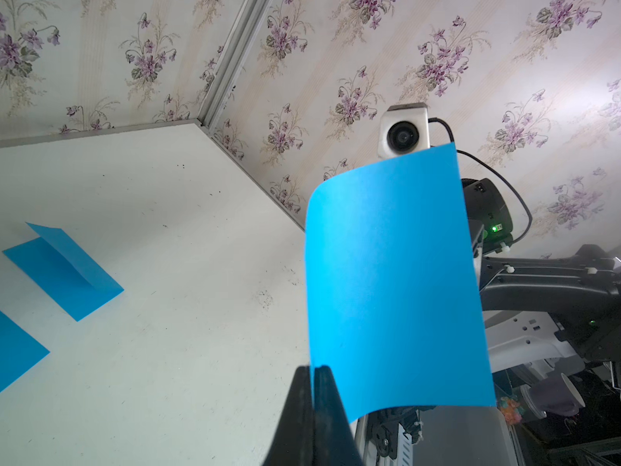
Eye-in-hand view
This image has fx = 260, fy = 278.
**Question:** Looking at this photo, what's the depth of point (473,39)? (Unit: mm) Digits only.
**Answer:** 561

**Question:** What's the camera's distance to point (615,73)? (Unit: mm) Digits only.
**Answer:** 518

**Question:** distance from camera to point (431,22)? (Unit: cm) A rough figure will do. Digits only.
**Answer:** 57

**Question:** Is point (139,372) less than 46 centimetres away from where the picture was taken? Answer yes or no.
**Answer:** yes

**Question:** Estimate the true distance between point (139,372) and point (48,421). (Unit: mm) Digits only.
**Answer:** 83

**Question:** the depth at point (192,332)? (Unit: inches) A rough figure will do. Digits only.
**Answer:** 16

